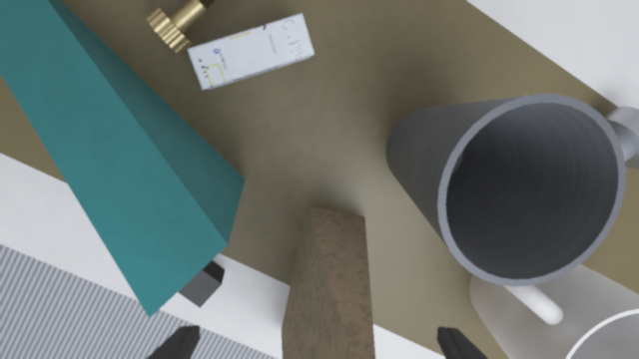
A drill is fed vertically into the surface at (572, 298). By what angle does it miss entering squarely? About 89°
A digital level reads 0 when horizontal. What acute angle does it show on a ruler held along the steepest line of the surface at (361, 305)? About 90°
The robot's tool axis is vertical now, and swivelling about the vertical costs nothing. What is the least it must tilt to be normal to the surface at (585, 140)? About 84°
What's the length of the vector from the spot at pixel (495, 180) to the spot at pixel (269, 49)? About 13.9 centimeters
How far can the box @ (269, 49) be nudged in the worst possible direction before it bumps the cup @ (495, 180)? About 6.2 centimeters
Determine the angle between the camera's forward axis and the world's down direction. About 15°
